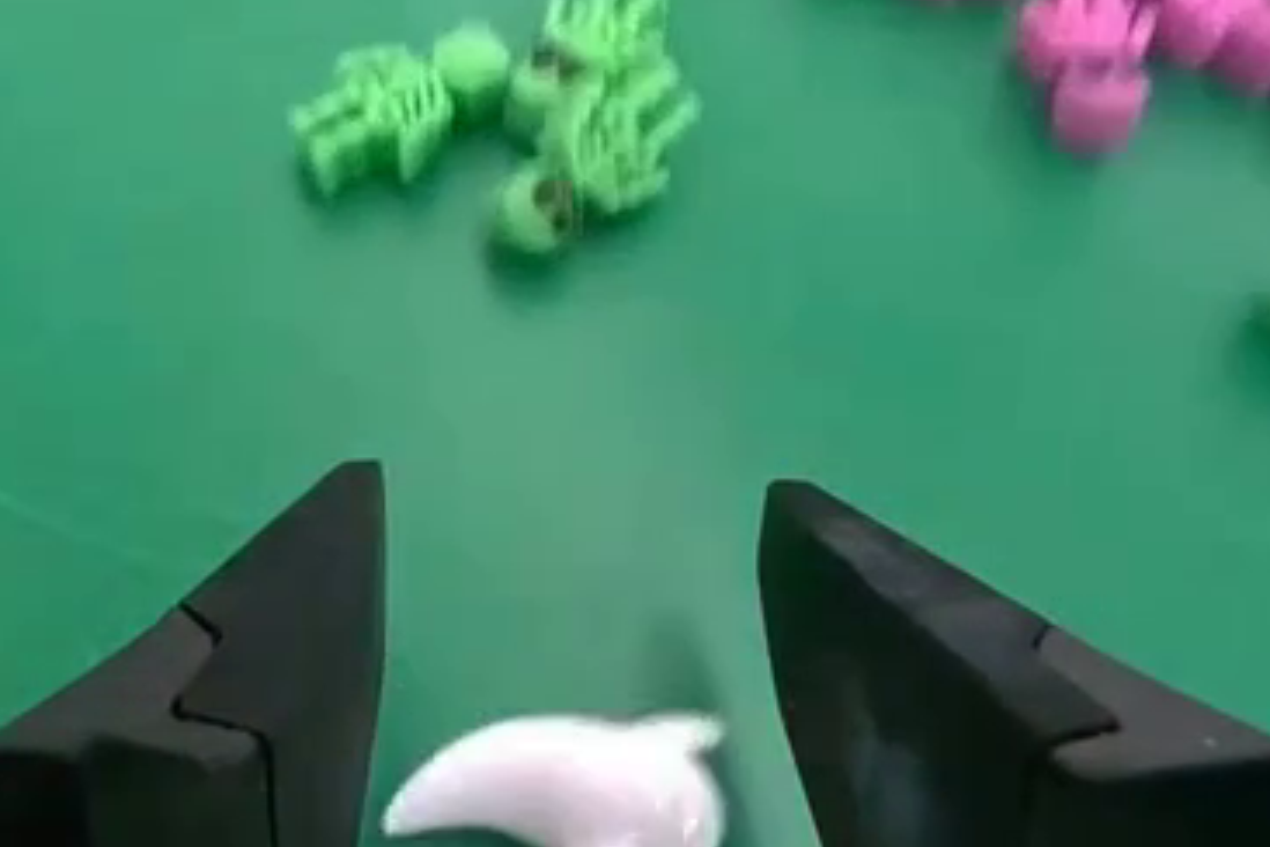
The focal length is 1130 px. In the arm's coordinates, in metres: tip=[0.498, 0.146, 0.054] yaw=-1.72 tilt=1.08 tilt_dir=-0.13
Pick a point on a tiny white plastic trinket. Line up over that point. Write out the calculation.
Tiny white plastic trinket: pixel (574, 796)
Going straight down, the gripper lands at: (573, 643)
Gap right in the image ≈ -0.001 m
Gap up in the image ≈ -0.019 m
Image right, in the arm's axes = (cos(yaw), sin(yaw)) = (cos(-1.72), sin(-1.72)) = (-0.149, -0.989)
Image up, in the arm's axes = (-sin(yaw), cos(yaw)) = (0.989, -0.149)
Move = gap right × image right + gap up × image up = -0.001 × (-0.149, -0.989) + (-0.019) × (0.989, -0.149) = (-0.019, 0.004) m
New position = tip + move = (0.498, 0.146) + (-0.019, 0.004) = (0.479, 0.150) m
Length of the move = √((-0.019)² + 0.004²) = 0.019 m
Lined up to begin with (within 0.02 m)? 0.019 < 0.02, so yes
